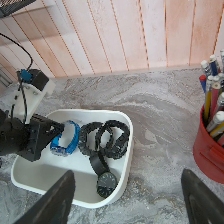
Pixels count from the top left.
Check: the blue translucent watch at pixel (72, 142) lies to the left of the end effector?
yep
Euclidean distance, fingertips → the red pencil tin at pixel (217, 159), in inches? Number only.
5.8
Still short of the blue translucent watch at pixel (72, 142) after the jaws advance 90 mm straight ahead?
yep
